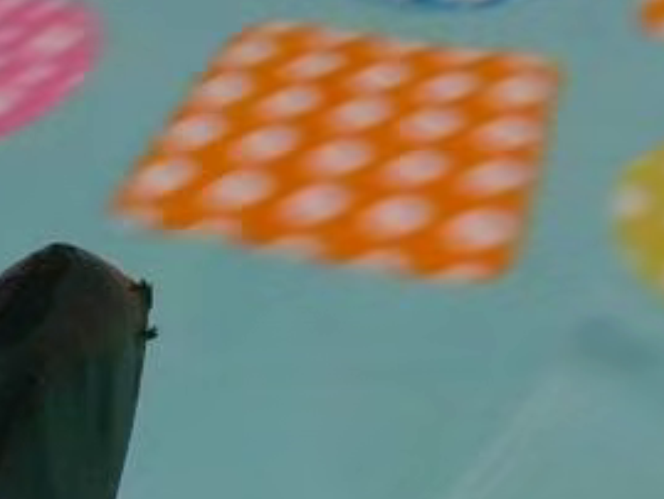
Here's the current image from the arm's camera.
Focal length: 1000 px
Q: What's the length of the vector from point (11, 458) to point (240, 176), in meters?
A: About 0.289 meters.
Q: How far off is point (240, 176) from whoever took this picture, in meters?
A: I'd estimate 0.354 meters.
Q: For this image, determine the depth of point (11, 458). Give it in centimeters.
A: Close to 6.8 centimeters.
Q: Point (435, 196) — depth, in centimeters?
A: 34.1 centimeters.
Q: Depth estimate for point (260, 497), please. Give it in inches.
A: I'd estimate 10.0 inches.
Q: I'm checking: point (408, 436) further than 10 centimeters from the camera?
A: yes
